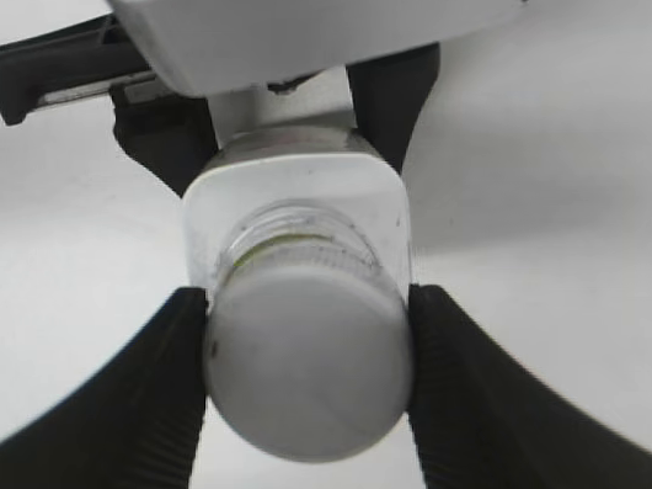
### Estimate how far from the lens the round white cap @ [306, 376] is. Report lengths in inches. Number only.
4.2

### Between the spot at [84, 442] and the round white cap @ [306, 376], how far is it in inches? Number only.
1.7

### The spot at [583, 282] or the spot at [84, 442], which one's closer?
spot at [84, 442]

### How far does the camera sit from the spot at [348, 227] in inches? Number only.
5.3

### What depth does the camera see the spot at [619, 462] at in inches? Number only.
2.7

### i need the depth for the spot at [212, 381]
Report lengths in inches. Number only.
4.3

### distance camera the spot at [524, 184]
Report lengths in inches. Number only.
9.5

